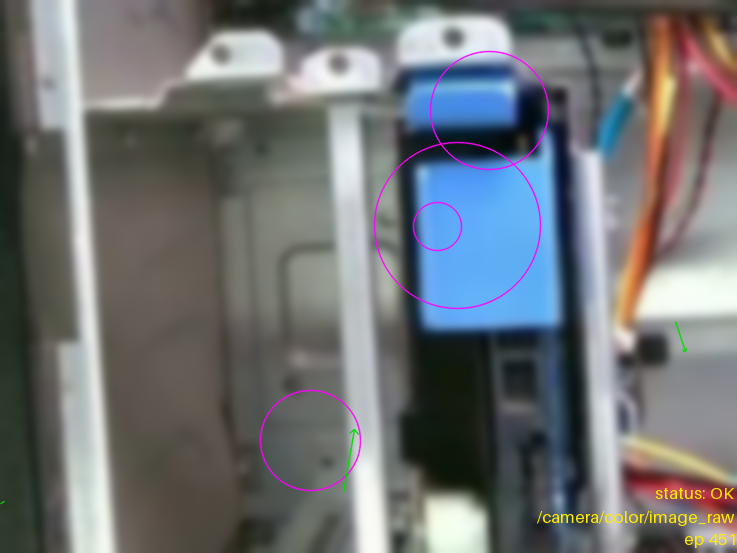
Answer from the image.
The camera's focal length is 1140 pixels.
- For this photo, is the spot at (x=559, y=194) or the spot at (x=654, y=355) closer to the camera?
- The spot at (x=559, y=194)
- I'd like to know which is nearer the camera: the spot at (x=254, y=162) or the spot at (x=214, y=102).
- The spot at (x=214, y=102)
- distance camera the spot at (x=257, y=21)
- Approx. 0.311 meters
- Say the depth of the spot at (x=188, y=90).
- Approx. 0.184 meters
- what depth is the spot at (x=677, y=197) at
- Approx. 0.324 meters
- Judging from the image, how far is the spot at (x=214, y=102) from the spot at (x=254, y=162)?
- Approx. 0.138 meters
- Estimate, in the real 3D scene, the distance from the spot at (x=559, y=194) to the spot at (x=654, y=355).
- Approx. 0.161 meters
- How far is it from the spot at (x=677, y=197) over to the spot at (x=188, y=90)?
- Approx. 0.184 meters
